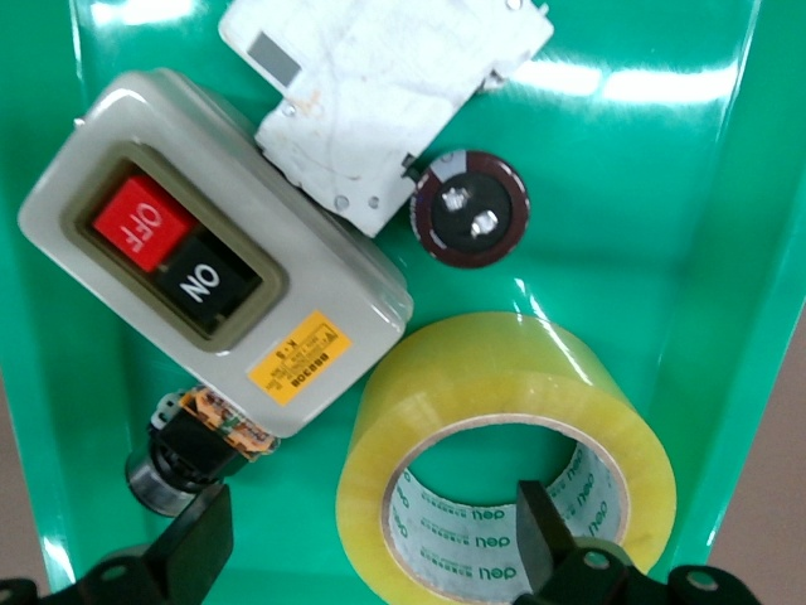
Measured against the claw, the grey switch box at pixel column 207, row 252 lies left.
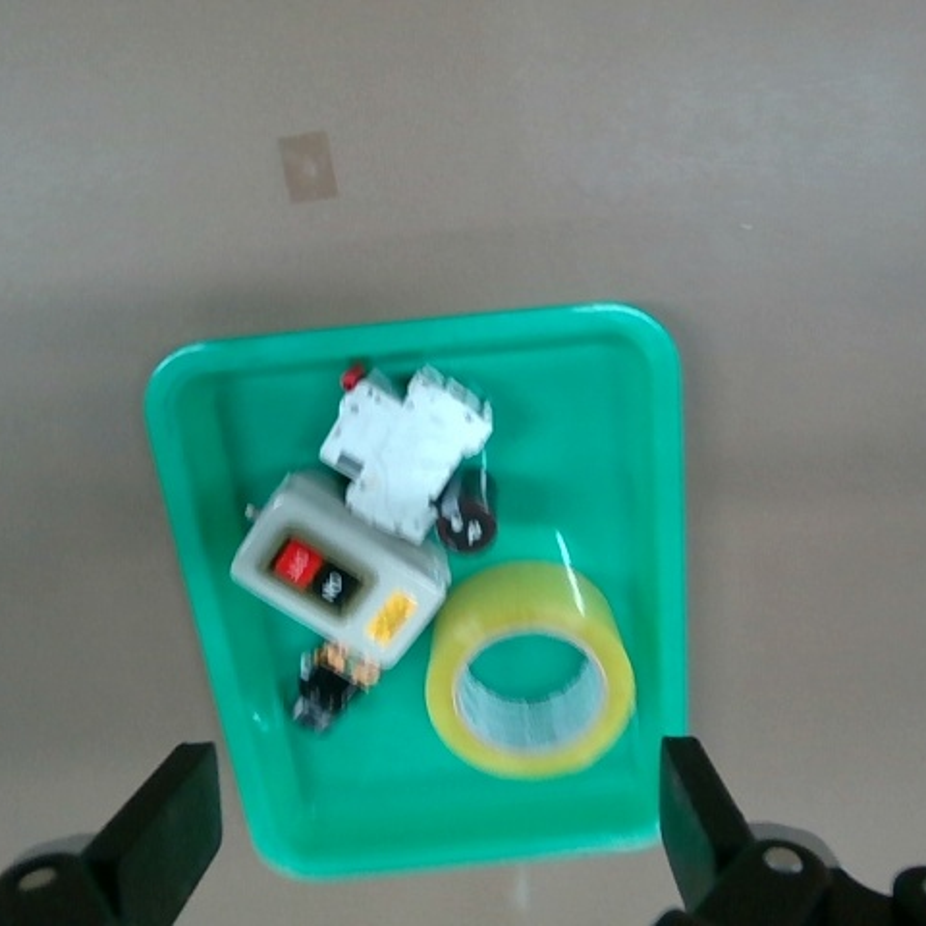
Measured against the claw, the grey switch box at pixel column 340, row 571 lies left.
